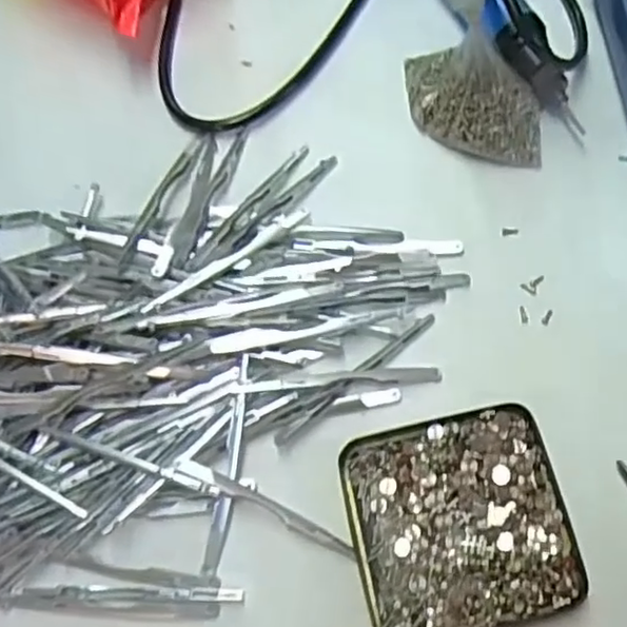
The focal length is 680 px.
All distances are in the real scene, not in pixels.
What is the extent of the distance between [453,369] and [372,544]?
0.096 metres

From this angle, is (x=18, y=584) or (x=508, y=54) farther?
(x=508, y=54)

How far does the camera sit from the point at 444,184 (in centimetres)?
38.5

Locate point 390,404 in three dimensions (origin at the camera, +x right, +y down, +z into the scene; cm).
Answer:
(3.9, 4.6, 33.8)

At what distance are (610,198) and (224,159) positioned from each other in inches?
8.68

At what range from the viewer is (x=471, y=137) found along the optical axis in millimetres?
378

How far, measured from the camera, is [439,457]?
31.7 cm

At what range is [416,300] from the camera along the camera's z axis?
0.355 m

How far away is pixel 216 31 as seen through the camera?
1.453 ft

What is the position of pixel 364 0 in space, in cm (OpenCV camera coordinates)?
(3.4, -19.8, 44.1)

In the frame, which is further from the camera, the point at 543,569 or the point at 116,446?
the point at 116,446

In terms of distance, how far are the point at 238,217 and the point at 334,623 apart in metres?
0.211

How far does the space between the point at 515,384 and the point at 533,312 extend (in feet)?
0.136

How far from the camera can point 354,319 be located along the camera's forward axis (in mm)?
349

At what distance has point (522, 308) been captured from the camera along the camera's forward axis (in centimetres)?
35.0

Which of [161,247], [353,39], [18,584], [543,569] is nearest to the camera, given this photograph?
[543,569]

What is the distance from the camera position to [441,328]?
35.0 centimetres

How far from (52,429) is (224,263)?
11.7cm

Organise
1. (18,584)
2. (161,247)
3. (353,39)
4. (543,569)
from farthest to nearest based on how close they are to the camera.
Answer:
(353,39), (161,247), (18,584), (543,569)

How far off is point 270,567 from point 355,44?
310 mm

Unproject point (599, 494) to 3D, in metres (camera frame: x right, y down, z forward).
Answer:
(0.137, 0.087, 0.308)

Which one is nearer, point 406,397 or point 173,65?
point 406,397

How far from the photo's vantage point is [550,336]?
34.2 cm
